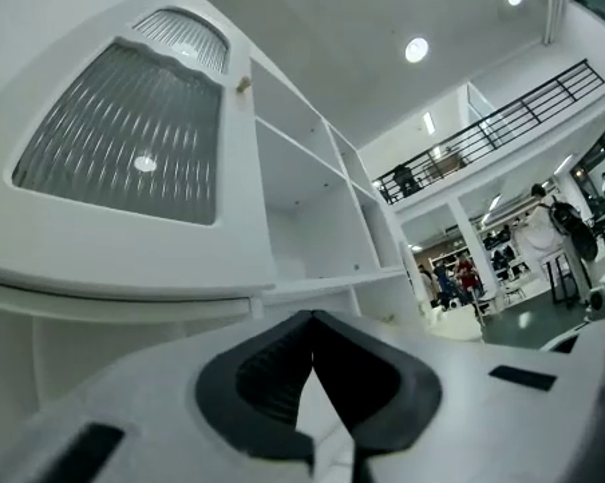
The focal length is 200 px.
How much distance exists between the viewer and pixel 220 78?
0.249 meters

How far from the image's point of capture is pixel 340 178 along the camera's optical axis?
60.4cm

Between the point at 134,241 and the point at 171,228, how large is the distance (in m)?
0.032

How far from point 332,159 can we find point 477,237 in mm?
4148

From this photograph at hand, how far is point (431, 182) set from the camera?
3834 mm

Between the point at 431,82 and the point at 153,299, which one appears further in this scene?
the point at 431,82

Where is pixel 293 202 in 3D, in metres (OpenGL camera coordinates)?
(-0.031, 0.135, -0.692)

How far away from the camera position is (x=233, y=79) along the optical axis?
273 millimetres

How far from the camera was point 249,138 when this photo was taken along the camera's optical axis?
10.08 inches

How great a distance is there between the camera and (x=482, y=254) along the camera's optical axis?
309.9cm

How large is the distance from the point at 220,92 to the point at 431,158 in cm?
508.3

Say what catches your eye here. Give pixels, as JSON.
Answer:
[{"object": "door", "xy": [123, 139]}]

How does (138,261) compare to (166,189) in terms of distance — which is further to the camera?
(166,189)

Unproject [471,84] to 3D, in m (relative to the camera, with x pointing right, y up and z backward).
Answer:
(4.692, 4.157, -3.485)

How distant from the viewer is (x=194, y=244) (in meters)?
0.160

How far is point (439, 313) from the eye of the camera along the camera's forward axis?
162.3 centimetres

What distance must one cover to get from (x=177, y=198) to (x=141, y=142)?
0.221 ft

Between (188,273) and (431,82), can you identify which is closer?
(188,273)
